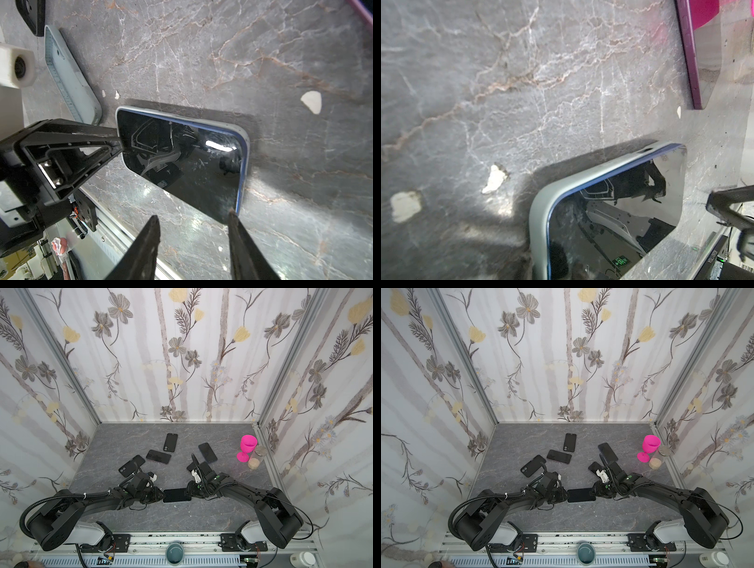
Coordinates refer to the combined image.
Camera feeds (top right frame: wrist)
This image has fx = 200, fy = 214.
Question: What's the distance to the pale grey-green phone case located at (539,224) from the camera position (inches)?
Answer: 3.4 inches

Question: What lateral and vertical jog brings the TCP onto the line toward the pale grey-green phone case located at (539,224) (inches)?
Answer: left 0.1 inches, then up 0.9 inches

